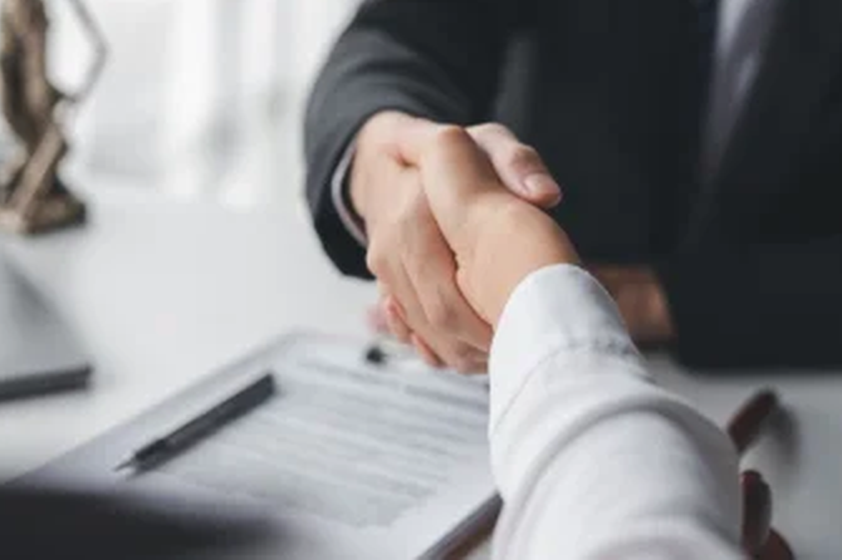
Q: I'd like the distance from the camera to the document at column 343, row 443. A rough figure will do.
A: 151 cm
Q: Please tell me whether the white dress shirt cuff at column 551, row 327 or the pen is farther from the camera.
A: The pen
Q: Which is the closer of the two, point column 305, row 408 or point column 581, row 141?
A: Point column 305, row 408
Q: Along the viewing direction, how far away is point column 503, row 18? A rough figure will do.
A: 209 cm
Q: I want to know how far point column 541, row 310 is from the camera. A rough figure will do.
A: 120 cm
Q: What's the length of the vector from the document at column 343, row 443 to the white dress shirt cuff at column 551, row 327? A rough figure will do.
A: 35 cm
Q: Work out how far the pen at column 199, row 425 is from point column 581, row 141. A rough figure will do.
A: 72 cm
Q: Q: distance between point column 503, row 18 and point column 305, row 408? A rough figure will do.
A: 64 cm
